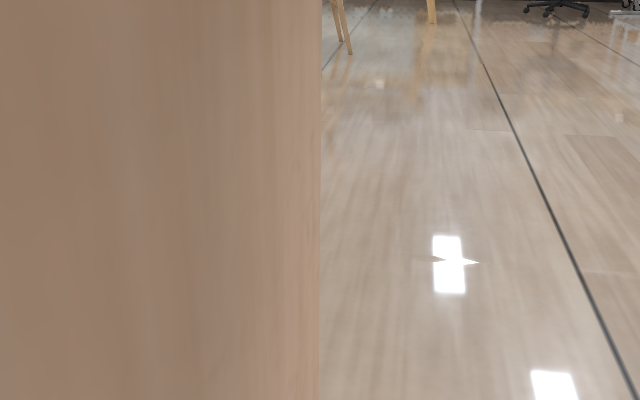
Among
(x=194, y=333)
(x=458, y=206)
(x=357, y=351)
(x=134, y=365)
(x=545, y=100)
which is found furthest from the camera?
(x=545, y=100)

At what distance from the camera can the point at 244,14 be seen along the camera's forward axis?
23.6 cm

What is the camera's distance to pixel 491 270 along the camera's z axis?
3.864 feet

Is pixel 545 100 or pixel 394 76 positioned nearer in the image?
pixel 545 100

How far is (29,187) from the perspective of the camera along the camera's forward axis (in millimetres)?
110

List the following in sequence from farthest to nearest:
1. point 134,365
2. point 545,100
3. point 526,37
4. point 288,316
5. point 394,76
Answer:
1. point 526,37
2. point 394,76
3. point 545,100
4. point 288,316
5. point 134,365

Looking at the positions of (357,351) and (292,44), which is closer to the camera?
(292,44)

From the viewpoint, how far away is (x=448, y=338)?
0.976 metres

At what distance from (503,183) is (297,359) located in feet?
4.232

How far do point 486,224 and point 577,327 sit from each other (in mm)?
398

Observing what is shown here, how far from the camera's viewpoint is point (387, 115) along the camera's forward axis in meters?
2.206

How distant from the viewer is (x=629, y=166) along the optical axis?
172.7 cm

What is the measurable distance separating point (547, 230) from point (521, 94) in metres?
1.329

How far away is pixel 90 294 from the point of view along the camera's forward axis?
13.4cm

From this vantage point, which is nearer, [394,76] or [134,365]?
[134,365]

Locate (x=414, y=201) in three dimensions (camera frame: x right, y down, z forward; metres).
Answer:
(0.233, 0.004, 1.485)

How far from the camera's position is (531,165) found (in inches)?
68.05

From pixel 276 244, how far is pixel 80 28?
21.3cm

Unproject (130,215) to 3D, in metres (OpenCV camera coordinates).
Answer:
(-0.047, 0.004, 0.151)

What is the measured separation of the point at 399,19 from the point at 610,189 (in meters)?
3.575

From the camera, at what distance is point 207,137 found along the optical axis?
0.203 m

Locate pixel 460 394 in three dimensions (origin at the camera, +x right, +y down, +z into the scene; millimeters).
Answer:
(200, 277, 856)

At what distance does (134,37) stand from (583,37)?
4400 mm
